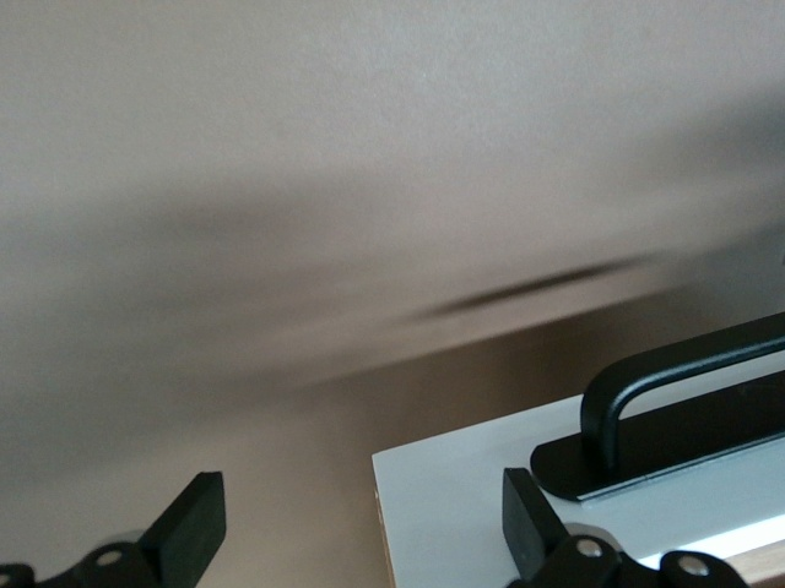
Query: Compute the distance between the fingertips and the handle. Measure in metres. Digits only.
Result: 0.120
